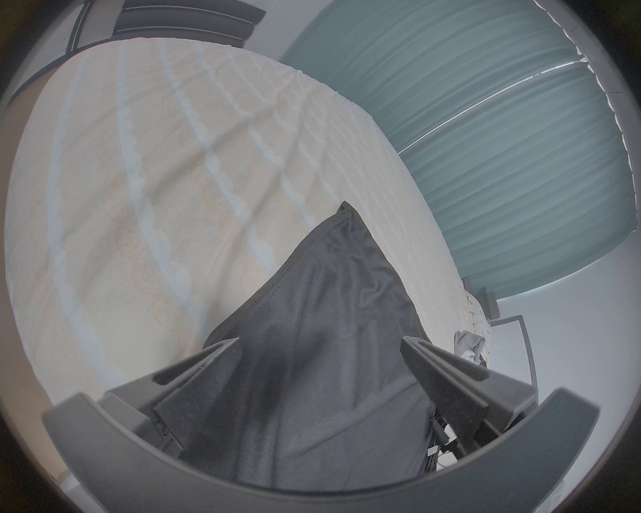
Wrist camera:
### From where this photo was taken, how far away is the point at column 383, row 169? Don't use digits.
Fifty-two centimetres.

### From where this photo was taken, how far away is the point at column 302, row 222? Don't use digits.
Nineteen centimetres.

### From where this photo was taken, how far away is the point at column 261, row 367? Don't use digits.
Eleven centimetres.

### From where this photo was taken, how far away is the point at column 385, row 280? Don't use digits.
Twenty-five centimetres.

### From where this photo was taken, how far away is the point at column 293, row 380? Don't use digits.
Twelve centimetres.

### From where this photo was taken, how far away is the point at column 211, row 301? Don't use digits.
Eleven centimetres.

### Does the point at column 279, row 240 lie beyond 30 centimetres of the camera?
No.

